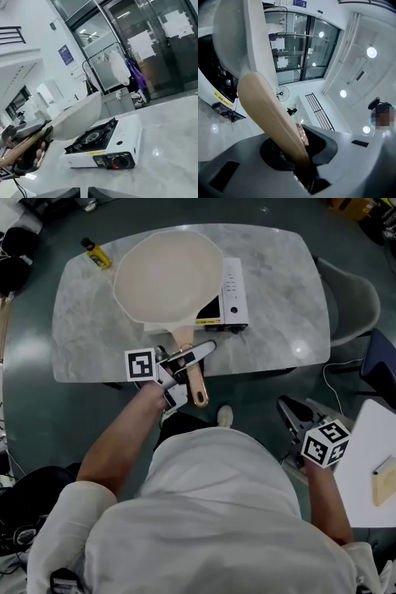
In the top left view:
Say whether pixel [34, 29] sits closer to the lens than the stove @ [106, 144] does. no
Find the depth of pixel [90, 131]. 57.6 centimetres
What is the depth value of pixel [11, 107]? 494.1 centimetres
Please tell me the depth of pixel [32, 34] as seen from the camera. 314.7 centimetres
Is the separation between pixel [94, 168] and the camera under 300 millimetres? no
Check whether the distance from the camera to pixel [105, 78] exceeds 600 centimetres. no
